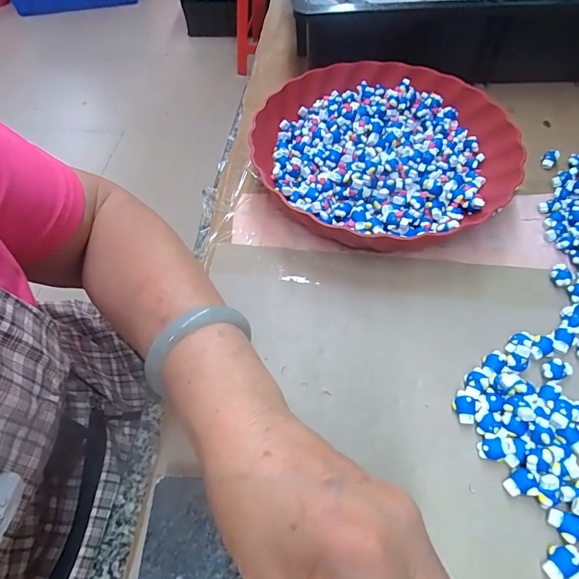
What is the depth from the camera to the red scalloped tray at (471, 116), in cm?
39.5
